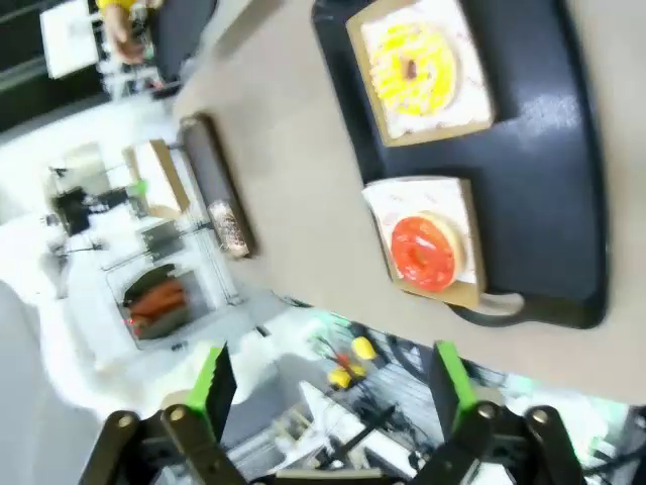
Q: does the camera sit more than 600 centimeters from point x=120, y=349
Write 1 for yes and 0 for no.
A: 0
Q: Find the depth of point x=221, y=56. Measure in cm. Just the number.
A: 65.2
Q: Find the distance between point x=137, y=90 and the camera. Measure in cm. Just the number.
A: 302.3
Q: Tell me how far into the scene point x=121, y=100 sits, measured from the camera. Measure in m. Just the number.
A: 2.996
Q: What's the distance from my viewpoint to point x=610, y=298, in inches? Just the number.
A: 10.5
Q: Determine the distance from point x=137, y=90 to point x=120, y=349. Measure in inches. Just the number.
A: 116.0
